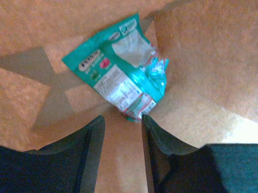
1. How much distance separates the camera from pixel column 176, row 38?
25 centimetres
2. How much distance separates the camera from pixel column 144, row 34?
28 centimetres
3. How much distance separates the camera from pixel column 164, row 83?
27 centimetres
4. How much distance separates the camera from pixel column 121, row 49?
25 centimetres
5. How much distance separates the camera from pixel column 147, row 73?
25 centimetres
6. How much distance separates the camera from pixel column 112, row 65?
25 centimetres
